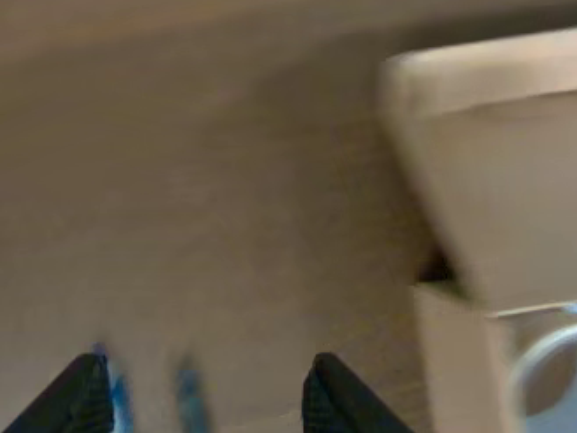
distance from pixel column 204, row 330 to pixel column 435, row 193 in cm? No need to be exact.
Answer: 15
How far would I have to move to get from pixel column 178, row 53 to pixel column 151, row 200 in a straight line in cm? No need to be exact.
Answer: 9
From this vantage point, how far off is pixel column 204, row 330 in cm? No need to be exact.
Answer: 34
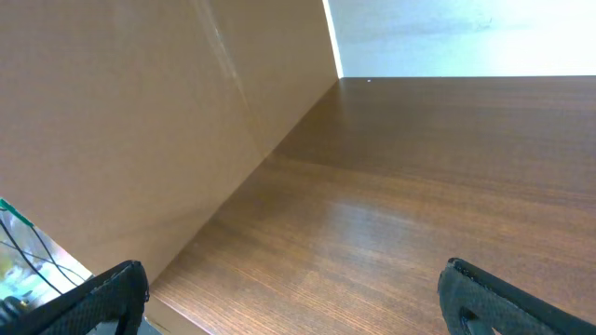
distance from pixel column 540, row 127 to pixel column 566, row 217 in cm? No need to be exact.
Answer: 23
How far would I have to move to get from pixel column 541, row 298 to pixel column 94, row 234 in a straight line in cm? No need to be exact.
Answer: 60
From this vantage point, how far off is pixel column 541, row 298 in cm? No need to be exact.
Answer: 36
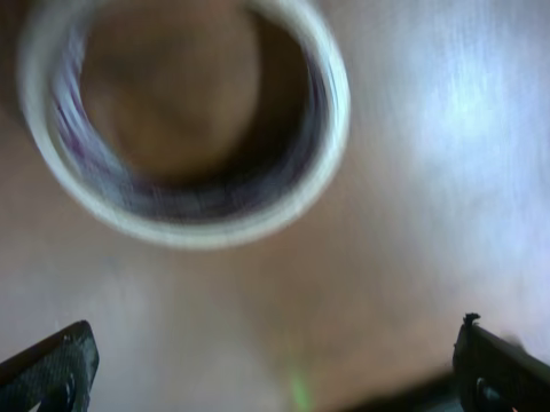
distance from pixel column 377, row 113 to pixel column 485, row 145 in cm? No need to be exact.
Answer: 6
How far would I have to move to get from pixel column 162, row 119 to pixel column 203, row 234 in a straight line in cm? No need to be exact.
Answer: 4
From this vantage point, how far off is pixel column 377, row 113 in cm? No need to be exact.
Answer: 14
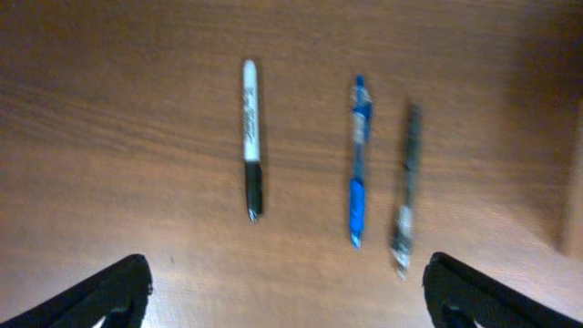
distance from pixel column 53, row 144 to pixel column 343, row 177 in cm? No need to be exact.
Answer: 26
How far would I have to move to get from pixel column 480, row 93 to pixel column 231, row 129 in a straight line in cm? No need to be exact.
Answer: 22
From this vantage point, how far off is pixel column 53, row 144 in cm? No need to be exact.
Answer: 27
